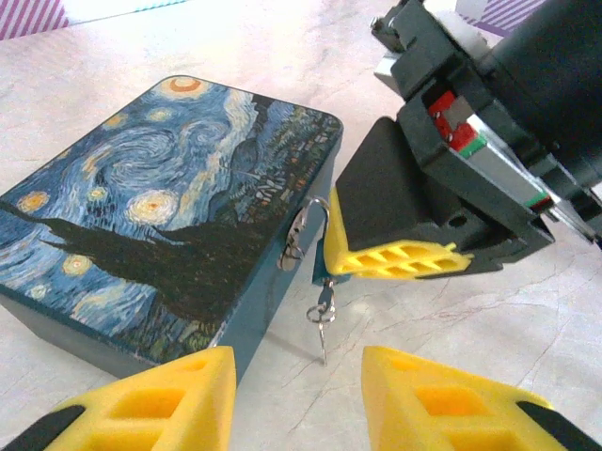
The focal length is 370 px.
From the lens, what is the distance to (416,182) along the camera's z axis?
130mm

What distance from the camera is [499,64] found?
0.11 metres

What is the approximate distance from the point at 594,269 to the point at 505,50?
0.22 meters

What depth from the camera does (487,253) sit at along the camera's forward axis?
0.422 feet

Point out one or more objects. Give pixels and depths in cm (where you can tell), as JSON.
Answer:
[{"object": "starry-night box", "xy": [142, 226], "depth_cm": 16.5}, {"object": "tiny silvery key", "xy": [322, 315]}]

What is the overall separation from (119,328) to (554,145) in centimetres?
15.3

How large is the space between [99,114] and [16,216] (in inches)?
8.66

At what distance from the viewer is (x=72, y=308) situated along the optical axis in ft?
0.46

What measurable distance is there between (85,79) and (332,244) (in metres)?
0.38

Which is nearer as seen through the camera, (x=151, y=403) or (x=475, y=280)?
(x=151, y=403)

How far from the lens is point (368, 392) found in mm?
89

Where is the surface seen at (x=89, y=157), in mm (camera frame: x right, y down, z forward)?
(-109, -37, 194)

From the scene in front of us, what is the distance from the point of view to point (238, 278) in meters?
0.15

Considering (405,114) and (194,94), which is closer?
(405,114)

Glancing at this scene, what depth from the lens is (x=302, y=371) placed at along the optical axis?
200 mm

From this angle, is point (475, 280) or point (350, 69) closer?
point (475, 280)

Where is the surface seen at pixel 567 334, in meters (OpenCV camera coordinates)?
(0.164, 0.065, 0.220)

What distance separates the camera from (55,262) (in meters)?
0.15
